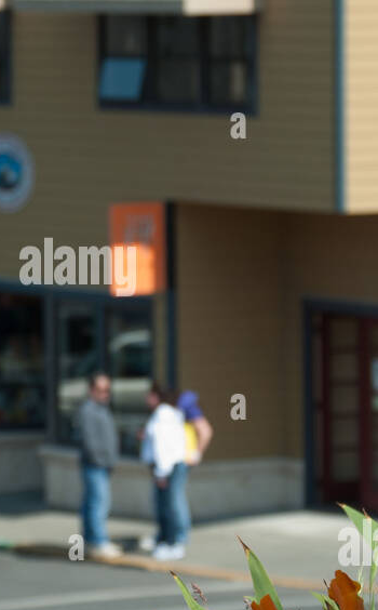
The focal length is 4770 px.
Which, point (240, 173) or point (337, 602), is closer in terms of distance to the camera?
point (337, 602)

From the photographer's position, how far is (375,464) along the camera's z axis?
51775mm

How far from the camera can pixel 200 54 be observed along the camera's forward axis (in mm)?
50149

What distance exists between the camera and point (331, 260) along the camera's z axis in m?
51.8

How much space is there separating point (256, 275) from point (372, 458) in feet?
8.38

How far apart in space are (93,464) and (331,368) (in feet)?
15.3

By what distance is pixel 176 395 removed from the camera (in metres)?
49.7

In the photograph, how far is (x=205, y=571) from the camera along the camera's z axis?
46.6 m

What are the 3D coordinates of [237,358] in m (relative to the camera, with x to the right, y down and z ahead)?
(0.53, 0.59, 52.81)

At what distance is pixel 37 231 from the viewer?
179 ft

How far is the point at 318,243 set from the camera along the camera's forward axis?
171ft

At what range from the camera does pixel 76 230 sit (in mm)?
53644

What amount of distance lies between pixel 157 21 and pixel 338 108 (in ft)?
17.1

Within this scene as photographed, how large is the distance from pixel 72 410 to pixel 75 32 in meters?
4.68

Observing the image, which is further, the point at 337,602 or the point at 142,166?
the point at 142,166

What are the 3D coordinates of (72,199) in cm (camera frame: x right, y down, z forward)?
(-131, -118, 5361)

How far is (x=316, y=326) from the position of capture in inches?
2074

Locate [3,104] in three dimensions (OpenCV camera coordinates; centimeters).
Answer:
(-215, -233, 5544)

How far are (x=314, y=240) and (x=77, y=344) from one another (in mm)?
4064

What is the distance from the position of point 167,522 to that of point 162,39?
232 inches
